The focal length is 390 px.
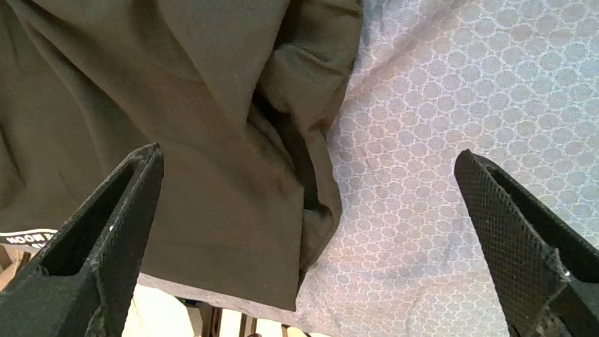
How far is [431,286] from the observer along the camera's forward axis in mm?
222

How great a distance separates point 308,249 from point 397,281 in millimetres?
55

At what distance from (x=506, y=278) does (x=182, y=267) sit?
208mm

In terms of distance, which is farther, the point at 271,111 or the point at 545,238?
the point at 271,111

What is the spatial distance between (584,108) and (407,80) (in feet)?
0.212

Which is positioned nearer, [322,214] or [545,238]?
[545,238]

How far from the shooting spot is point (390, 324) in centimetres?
26.0

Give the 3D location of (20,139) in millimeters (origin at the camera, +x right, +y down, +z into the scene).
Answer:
(-176, -18, 235)

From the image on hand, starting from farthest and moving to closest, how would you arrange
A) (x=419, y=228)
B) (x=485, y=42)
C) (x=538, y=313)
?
(x=419, y=228), (x=485, y=42), (x=538, y=313)

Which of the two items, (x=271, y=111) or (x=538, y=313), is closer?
(x=538, y=313)

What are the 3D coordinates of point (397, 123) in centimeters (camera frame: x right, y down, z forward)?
(4.3, -2.0, 17.4)

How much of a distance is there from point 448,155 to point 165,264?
0.187 meters

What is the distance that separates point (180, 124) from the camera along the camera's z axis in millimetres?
200

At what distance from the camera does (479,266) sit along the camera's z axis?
0.656 ft

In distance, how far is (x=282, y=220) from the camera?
0.687 feet

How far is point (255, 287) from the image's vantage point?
0.246 meters

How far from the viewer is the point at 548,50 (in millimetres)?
143

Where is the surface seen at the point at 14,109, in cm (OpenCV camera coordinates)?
(-17.1, -3.5, 22.2)

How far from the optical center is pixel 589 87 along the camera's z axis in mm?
145

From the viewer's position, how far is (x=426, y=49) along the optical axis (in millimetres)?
155

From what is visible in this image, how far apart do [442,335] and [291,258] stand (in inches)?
4.40

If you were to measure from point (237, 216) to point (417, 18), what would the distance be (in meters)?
0.136

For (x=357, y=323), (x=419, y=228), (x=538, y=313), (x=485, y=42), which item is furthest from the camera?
(x=357, y=323)
